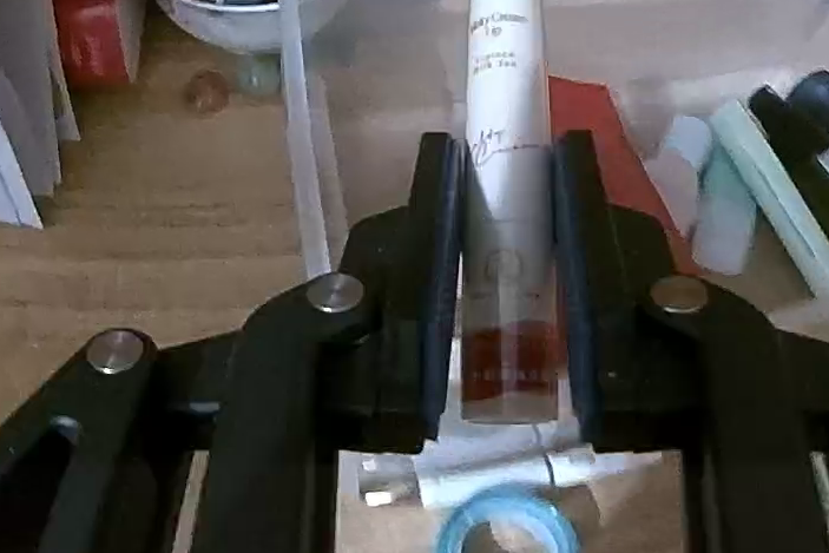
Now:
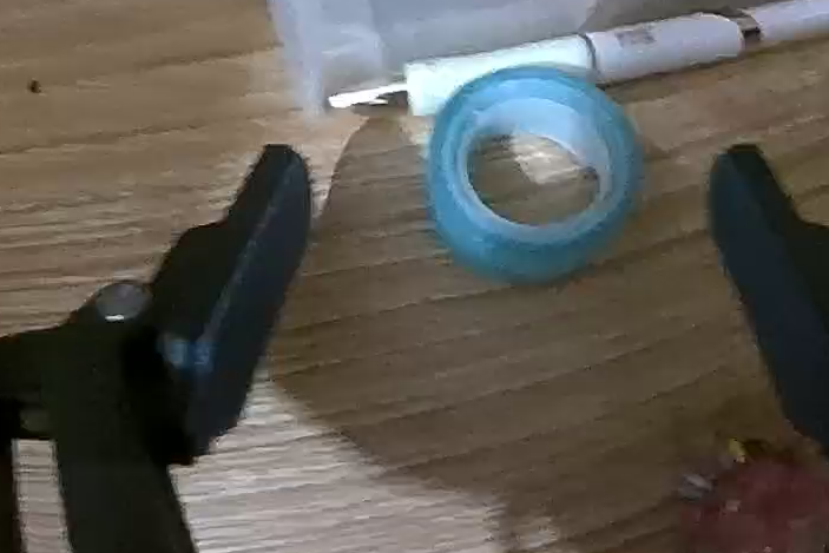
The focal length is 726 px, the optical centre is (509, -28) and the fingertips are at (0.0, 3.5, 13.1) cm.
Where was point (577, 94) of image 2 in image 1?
[539, 509]
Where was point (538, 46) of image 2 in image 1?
[513, 466]
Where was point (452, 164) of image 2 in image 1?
[451, 552]
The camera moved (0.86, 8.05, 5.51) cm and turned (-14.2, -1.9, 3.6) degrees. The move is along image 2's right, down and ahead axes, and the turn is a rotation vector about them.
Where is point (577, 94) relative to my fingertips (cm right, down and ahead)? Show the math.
Match in image 1: (539, 509)
Lens distortion: too large to triangulate
Depth ≈ 13.8 cm
Right of the camera = (x - centre x) * depth / focal length = (577 - 509) * 13.8 / 726 = 1.3 cm
Down from the camera = (y - centre y) * depth / focal length = (94 - (-28)) * 13.8 / 726 = 2.3 cm
From the fingertips = (right, down, depth) - fingertips = (1.3, 2.3, 13.8) - (0.0, 3.5, 13.1) = (1.3, -1.2, 0.7) cm
If I closed now, would that point be between the fingertips? maybe
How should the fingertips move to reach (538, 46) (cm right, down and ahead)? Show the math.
Match in image 1: (513, 466)
Lens distortion: too large to triangulate
Depth ≈ 15.0 cm
Right of the camera = (x - centre x) * depth / focal length = (538 - 509) * 15.0 / 726 = 0.6 cm
Down from the camera = (y - centre y) * depth / focal length = (46 - (-28)) * 15.0 / 726 = 1.5 cm
From the fingertips = (right, down, depth) - fingertips = (0.6, 1.5, 15.0) - (0.0, 3.5, 13.1) = (0.6, -2.0, 1.9) cm
If I closed now, would that point be between the fingertips? no
